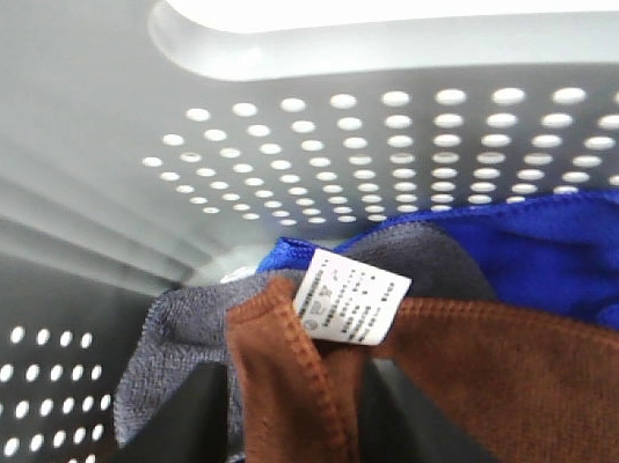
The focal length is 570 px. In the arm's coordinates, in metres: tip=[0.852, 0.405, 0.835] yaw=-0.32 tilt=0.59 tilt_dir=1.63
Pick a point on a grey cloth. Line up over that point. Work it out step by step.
Grey cloth: at (173, 347)
Where the gripper would land: (291, 402)
Offset right in the image ~ -0.049 m
Offset up in the image ~ 0.012 m
Image right, in the arm's axes = (cos(yaw), sin(yaw)) = (cos(-0.32), sin(-0.32)) = (0.949, -0.315)
Image up, in the arm's axes = (-sin(yaw), cos(yaw)) = (0.315, 0.949)
Move = offset right * image right + offset up * image up = -0.049 * (0.949, -0.315) + 0.012 * (0.315, 0.949) = (-0.043, 0.027) m
Target = tip + move = (0.852, 0.405) + (-0.043, 0.027) = (0.809, 0.432) m
Length of the move = sqrt((-0.043)**2 + 0.027**2) = 0.051 m
Lined up before moving (within 0.02 m)? 0.051 >= 0.02, so no
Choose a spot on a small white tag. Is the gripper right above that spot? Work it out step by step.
Small white tag: at (351, 298)
Where the gripper would land: (291, 402)
Offset right in the image ~ 0.010 m
Offset up in the image ~ 0.025 m
Image right, in the arm's axes = (cos(yaw), sin(yaw)) = (cos(-0.32), sin(-0.32)) = (0.949, -0.315)
Image up, in the arm's axes = (-sin(yaw), cos(yaw)) = (0.315, 0.949)
Move = offset right * image right + offset up * image up = 0.010 * (0.949, -0.315) + 0.025 * (0.315, 0.949) = (0.017, 0.021) m
Target = tip + move = (0.852, 0.405) + (0.017, 0.021) = (0.869, 0.426) m
Length of the move = sqrt(0.017**2 + 0.021**2) = 0.027 m
Lined up (within 0.02 m)? 0.027 >= 0.02, so no
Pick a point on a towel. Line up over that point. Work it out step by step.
Towel: at (480, 404)
Where the gripper would land: (291, 402)
Offset right in the image ~ 0.040 m
Offset up in the image ~ -0.001 m
Image right, in the arm's axes = (cos(yaw), sin(yaw)) = (cos(-0.32), sin(-0.32)) = (0.949, -0.315)
Image up, in the arm's axes = (-sin(yaw), cos(yaw)) = (0.315, 0.949)
Move = offset right * image right + offset up * image up = 0.040 * (0.949, -0.315) + (-0.001) * (0.315, 0.949) = (0.038, -0.014) m
Target = tip + move = (0.852, 0.405) + (0.038, -0.014) = (0.890, 0.391) m
Length of the move = sqrt(0.038**2 + (-0.014)**2) = 0.040 m
Lined up before moving (within 0.02 m)? 0.040 >= 0.02, so no
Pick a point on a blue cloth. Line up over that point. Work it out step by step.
Blue cloth: at (548, 248)
Where the gripper would land: (291, 402)
Offset right in the image ~ 0.064 m
Offset up in the image ~ 0.042 m
Image right, in the arm's axes = (cos(yaw), sin(yaw)) = (cos(-0.32), sin(-0.32)) = (0.949, -0.315)
Image up, in the arm's axes = (-sin(yaw), cos(yaw)) = (0.315, 0.949)
Move = offset right * image right + offset up * image up = 0.064 * (0.949, -0.315) + 0.042 * (0.315, 0.949) = (0.074, 0.020) m
Target = tip + move = (0.852, 0.405) + (0.074, 0.020) = (0.926, 0.425) m
Length of the move = sqrt(0.074**2 + 0.020**2) = 0.077 m
Lined up before moving (within 0.02 m)? 0.077 >= 0.02, so no
